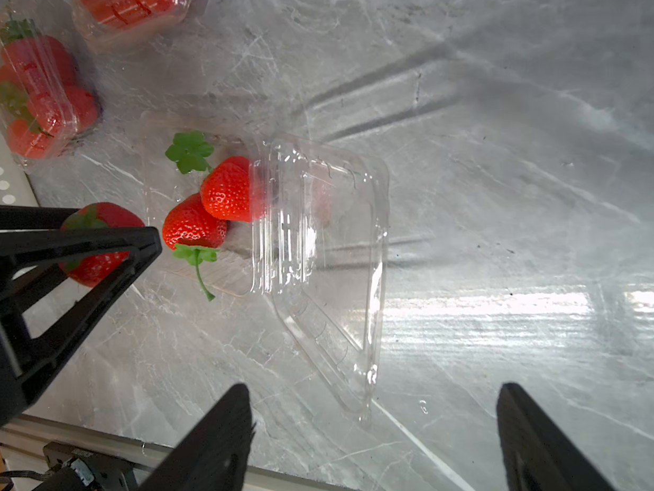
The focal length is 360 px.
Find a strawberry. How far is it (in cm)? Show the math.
Position in the image: (193, 230)
Edges: (185, 259), (226, 227)
Apparent span = sqrt((226 - 185)**2 + (259 - 227)**2) = 52 px
True span ~ 3.3 cm
Depth = focal length * true span / apparent span = 360 * 3.3 / 52 = 22.8 cm
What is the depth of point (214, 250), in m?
0.244
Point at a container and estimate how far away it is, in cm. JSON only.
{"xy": [306, 255], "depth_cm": 23.5}
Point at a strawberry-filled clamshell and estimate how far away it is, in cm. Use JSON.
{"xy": [45, 111], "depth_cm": 27.0}
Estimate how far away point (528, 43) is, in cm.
15.9
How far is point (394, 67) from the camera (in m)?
0.187
